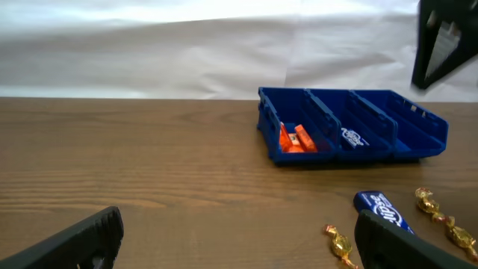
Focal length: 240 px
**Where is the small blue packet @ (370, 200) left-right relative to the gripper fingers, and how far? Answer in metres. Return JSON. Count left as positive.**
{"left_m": -0.168}

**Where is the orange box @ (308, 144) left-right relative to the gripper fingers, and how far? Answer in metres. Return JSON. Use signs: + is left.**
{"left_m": -0.107}

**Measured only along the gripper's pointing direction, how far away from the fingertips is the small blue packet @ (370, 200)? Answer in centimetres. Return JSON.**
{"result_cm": 18.5}

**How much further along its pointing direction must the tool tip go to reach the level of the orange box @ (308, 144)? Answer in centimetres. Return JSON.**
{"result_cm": 30.0}

